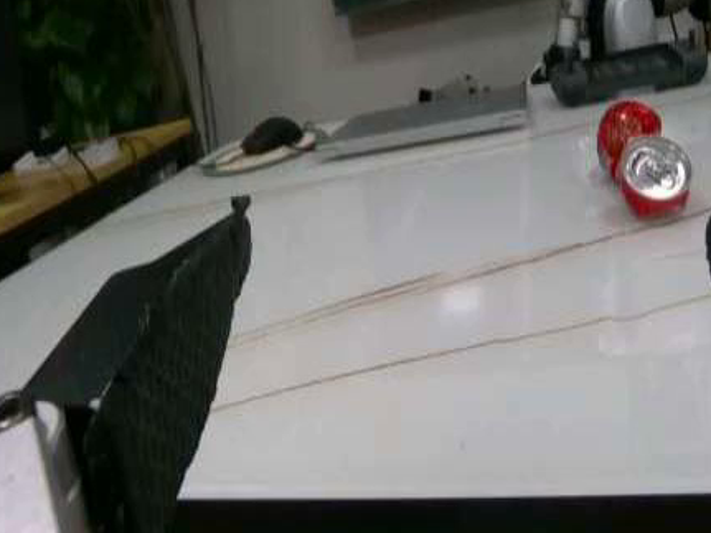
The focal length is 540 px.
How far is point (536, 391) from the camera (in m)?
0.28
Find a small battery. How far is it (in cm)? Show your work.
Location: (655, 170)
Edges: (619, 178), (692, 178)
Apparent size = 692 - 619 = 73 px
True size: about 5.3 cm
Depth = focal length * true size / apparent size = 540 * 5.3 / 73 = 39.2 cm
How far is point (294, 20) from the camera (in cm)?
267.9
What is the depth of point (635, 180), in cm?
41.1
